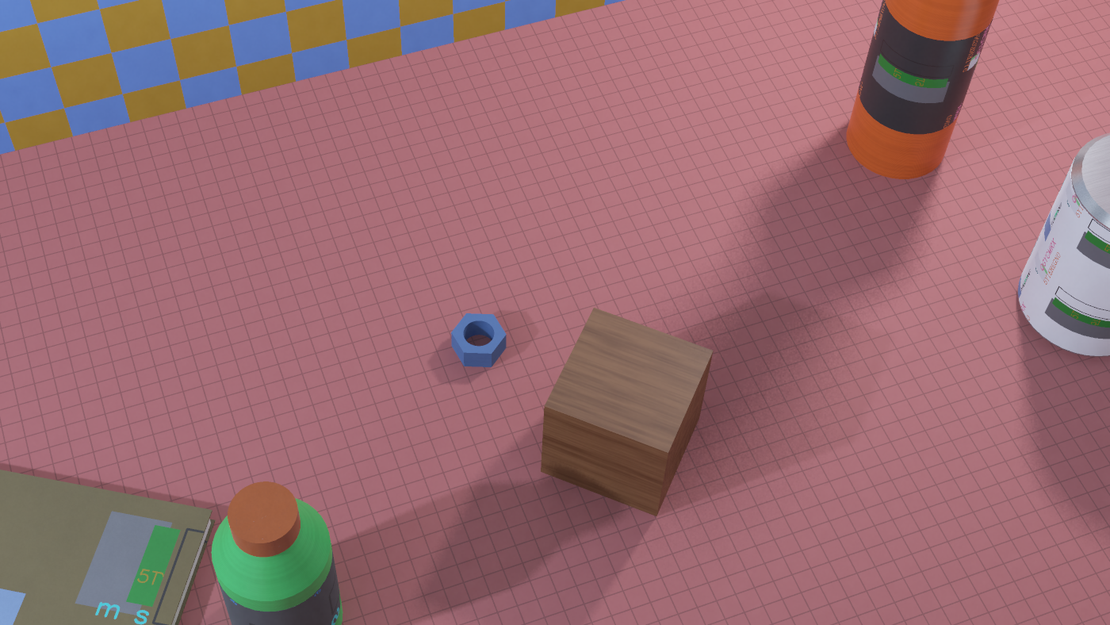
How far back from the lens is the nut at x=474, y=328 (centimetres)? A rough figure will do. Answer in JSON.
=> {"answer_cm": 87}
The block at x=624, y=411 to the surface at x=1046, y=474, how far (centimetres)? A rough figure will do. Answer in JSON.
=> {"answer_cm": 24}
What's the distance between the bottle at x=276, y=561 and the nut at x=474, y=328 (centimetres)? A rough figure will do. Answer in JSON.
=> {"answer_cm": 22}
Say how far the surface at x=446, y=94 is from the surface at x=323, y=601. Answer in centimetres. A rough figure will do. Answer in JSON.
=> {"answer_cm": 37}
